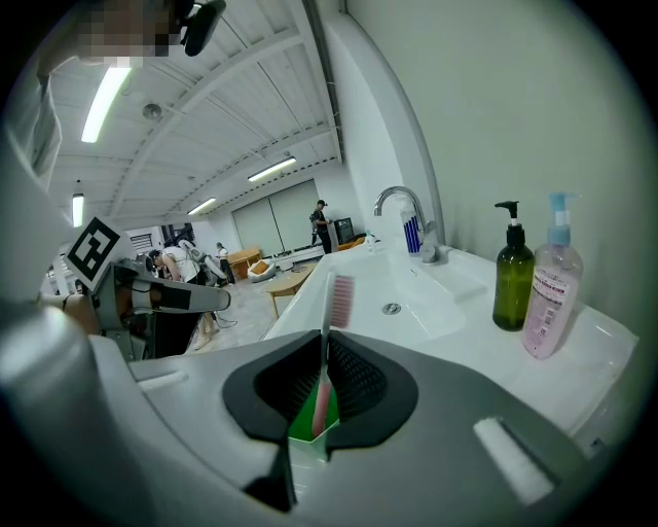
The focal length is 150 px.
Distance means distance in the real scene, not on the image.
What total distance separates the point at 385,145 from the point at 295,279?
167.9 centimetres

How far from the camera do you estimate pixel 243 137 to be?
2.135m

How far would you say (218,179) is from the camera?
3000mm

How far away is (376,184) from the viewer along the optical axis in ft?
3.966

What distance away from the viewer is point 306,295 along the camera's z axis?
18.69 inches

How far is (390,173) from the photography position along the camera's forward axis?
79.0 centimetres

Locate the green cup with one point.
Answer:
(305, 417)

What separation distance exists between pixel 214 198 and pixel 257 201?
126.8 cm

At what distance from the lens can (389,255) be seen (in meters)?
0.746

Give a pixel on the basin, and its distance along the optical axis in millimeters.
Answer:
(411,293), 486 millimeters

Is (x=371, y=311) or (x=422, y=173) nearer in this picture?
(x=371, y=311)

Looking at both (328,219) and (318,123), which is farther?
(328,219)

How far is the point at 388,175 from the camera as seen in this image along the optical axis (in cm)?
83.9

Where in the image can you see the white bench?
(607,341)

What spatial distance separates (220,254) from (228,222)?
1.108 m

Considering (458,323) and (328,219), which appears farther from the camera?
(328,219)

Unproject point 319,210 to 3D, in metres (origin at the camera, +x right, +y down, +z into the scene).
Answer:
(-0.236, -1.269, 4.036)

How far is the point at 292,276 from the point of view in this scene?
2112mm

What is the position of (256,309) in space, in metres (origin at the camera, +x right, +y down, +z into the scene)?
(-1.375, 0.988, 2.745)

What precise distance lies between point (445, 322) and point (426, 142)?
2.498 feet
